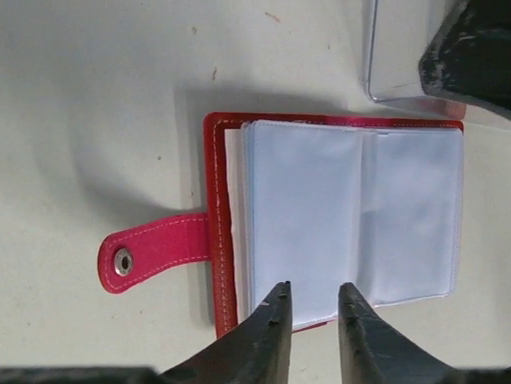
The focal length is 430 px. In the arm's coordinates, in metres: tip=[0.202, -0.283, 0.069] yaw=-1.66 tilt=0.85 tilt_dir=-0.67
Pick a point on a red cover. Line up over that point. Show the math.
Red cover: at (167, 249)
Going straight down, the gripper lands at: (254, 265)
Offset right in the image ≈ -0.035 m
Offset up in the image ≈ 0.010 m
Image right, in the arm's axes = (cos(yaw), sin(yaw)) = (cos(-1.66), sin(-1.66)) = (-0.089, -0.996)
Image up, in the arm's axes = (-sin(yaw), cos(yaw)) = (0.996, -0.089)
Move = offset right · image right + offset up · image up = -0.035 · (-0.089, -0.996) + 0.010 · (0.996, -0.089) = (0.013, 0.034) m
Goal = tip + move = (0.202, -0.283) + (0.013, 0.034) = (0.215, -0.249) m
Length of the move = √(0.013² + 0.034²) = 0.036 m
Lined up before the move (within 0.02 m)? 0.036 ≥ 0.02, so no
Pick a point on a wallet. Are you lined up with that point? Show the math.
Wallet: at (334, 189)
Going straight down, the gripper lands at: (254, 265)
Offset right in the image ≈ 0.042 m
Offset up in the image ≈ 0.032 m
Image right, in the arm's axes = (cos(yaw), sin(yaw)) = (cos(-1.66), sin(-1.66)) = (-0.089, -0.996)
Image up, in the arm's axes = (-sin(yaw), cos(yaw)) = (0.996, -0.089)
Move = offset right · image right + offset up · image up = 0.042 · (-0.089, -0.996) + 0.032 · (0.996, -0.089) = (0.028, -0.045) m
Goal = tip + move = (0.202, -0.283) + (0.028, -0.045) = (0.230, -0.328) m
Length of the move = √(0.028² + (-0.045)²) = 0.053 m
Lined up (within 0.02 m)? 0.053 ≥ 0.02, so no
